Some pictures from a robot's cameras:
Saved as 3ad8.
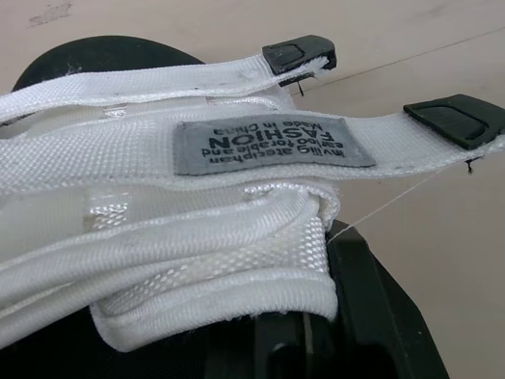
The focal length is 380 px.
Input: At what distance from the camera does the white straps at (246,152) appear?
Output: roughly 73 millimetres
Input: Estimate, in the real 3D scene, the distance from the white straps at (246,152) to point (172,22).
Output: roughly 212 millimetres
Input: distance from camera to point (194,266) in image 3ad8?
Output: roughly 62 millimetres
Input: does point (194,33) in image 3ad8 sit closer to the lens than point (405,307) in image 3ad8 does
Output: no
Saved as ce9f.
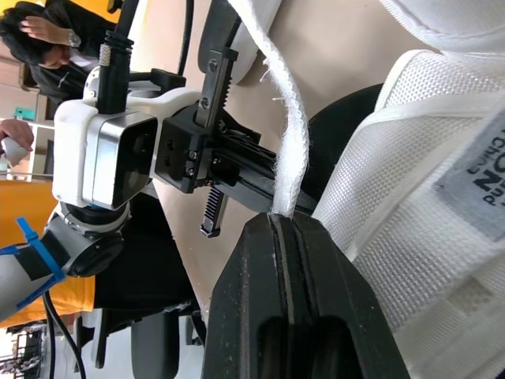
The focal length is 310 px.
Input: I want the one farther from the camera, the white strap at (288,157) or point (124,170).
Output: point (124,170)
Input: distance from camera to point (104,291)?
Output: roughly 686 millimetres
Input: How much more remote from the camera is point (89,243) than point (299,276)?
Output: roughly 232 millimetres
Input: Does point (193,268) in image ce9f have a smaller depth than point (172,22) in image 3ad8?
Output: no
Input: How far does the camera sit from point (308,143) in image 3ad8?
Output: roughly 76 millimetres
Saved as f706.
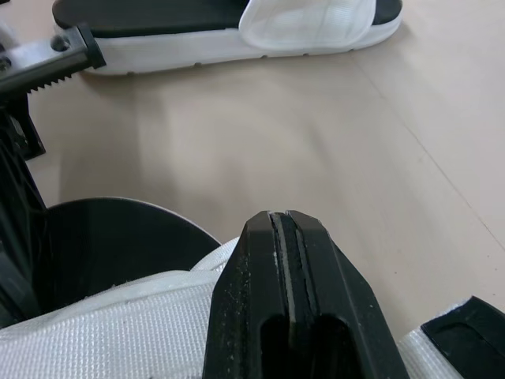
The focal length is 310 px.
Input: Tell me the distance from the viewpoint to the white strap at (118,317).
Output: roughly 79 millimetres
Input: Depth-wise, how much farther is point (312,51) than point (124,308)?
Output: roughly 159 millimetres
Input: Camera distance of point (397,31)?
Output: roughly 288 millimetres
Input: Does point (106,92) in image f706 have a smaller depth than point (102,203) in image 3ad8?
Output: no
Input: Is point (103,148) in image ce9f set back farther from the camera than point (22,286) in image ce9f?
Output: no
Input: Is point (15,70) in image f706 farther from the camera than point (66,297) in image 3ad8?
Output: yes
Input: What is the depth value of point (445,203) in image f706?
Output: roughly 182 millimetres
